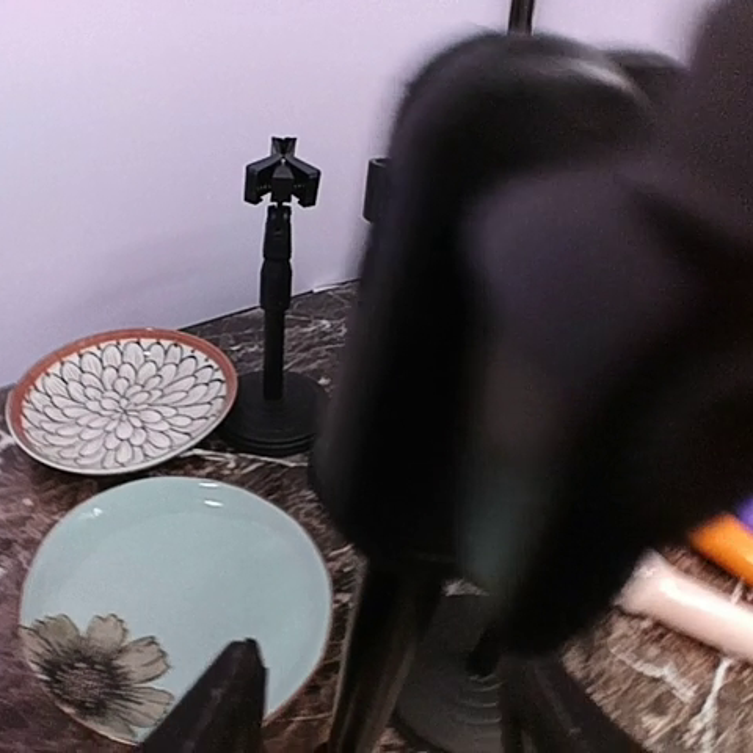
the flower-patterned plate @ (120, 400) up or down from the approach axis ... down
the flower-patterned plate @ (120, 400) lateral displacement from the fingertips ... left by 230 mm
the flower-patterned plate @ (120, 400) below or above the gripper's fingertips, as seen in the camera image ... above
